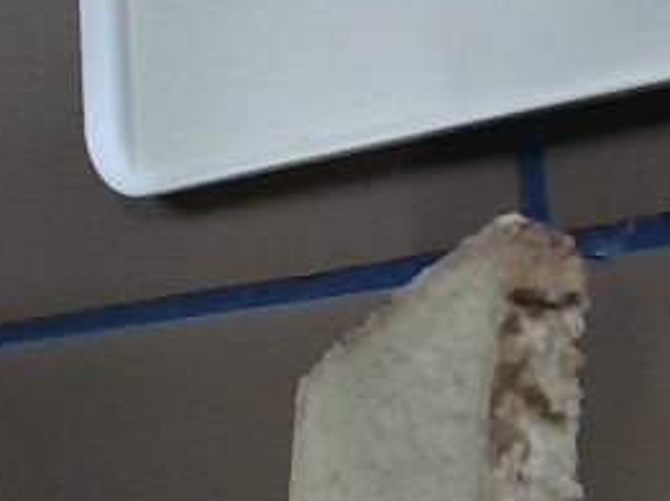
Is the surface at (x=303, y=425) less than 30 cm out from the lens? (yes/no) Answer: yes
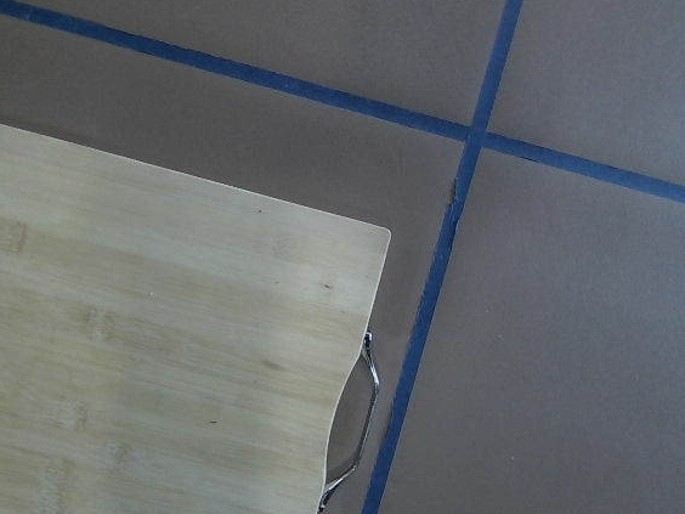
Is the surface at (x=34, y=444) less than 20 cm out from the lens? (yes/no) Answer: no
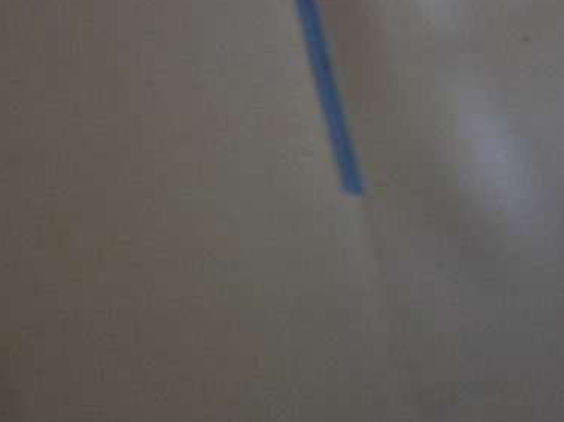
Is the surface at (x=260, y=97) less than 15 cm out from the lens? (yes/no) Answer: no
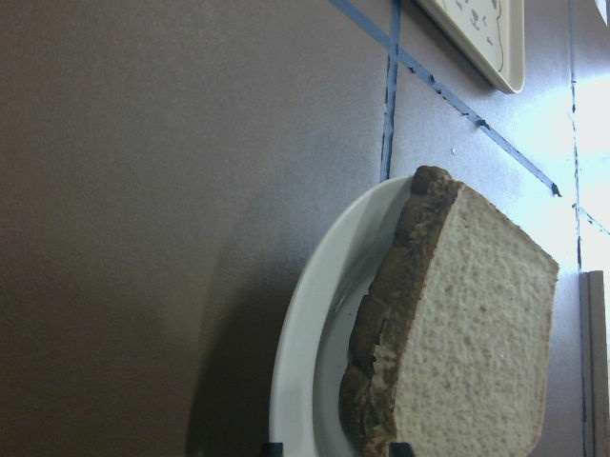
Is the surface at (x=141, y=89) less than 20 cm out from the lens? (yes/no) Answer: yes
